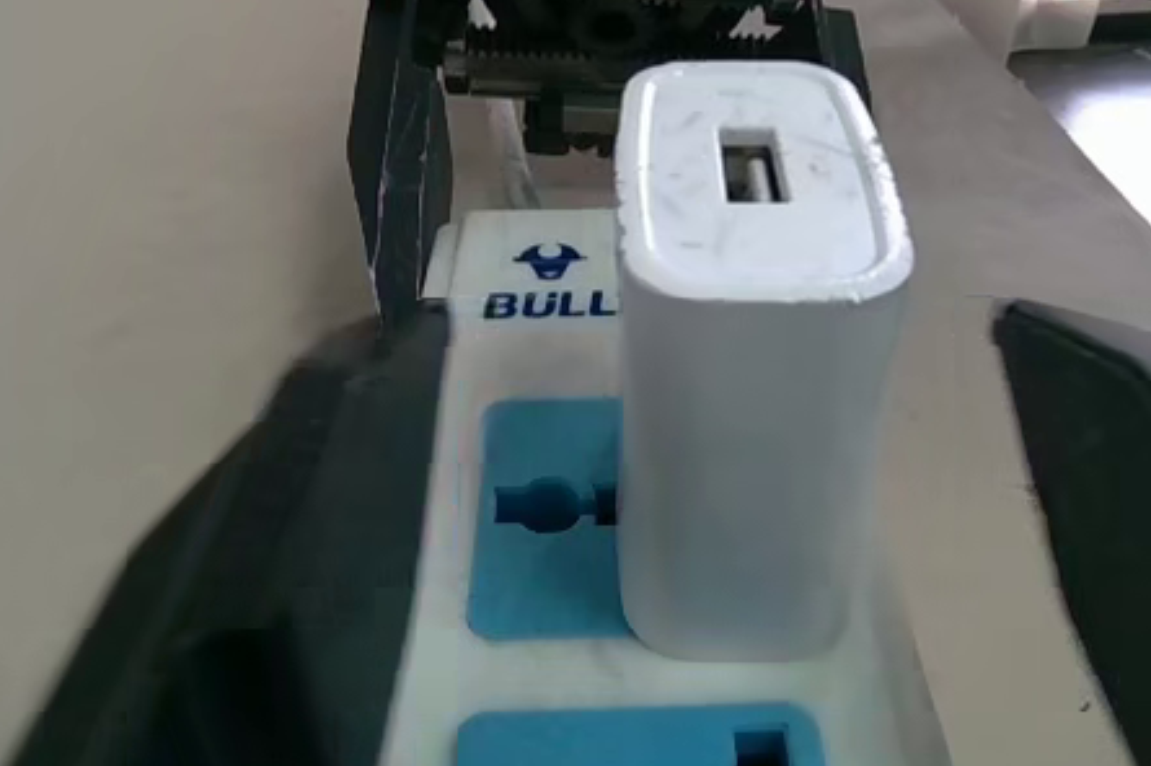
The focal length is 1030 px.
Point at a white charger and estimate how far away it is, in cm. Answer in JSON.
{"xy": [753, 358], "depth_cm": 8.1}
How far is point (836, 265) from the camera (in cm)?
8.3
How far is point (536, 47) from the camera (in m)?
0.198
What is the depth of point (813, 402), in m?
0.083
